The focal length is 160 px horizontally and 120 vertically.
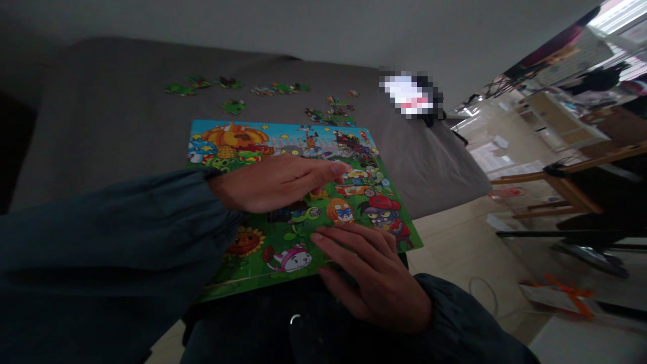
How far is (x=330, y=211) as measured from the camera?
0.748ft

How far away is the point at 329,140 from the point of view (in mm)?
294

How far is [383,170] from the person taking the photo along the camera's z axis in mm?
292

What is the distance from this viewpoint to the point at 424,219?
3.791 ft

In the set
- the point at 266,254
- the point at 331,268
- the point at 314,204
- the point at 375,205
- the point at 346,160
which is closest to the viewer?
the point at 331,268

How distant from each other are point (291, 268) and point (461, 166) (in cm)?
43.1

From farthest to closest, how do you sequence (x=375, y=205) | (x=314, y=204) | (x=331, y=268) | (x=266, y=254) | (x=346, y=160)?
(x=346, y=160) > (x=375, y=205) > (x=314, y=204) > (x=266, y=254) > (x=331, y=268)

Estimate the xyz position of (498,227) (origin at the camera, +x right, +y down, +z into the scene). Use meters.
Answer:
(1.426, 0.500, 1.355)

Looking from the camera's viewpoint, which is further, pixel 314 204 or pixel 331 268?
pixel 314 204

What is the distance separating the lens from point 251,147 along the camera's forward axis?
0.808ft

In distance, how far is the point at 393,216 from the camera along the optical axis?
0.249 meters

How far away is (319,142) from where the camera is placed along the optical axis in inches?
11.28

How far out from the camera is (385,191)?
26.9 cm

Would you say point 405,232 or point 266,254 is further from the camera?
point 405,232

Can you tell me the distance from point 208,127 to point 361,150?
25.2cm

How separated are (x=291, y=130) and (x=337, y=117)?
11.2 cm

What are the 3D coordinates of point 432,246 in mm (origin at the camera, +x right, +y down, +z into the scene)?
(679, 553, 1058)

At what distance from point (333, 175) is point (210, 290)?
0.621 ft

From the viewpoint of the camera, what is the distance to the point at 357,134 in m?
0.323

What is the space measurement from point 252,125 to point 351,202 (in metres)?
0.231

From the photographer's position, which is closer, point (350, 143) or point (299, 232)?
point (299, 232)

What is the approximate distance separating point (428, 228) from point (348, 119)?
119.6 cm

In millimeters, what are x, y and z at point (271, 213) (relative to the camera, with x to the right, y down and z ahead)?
(-72, 53, 206)
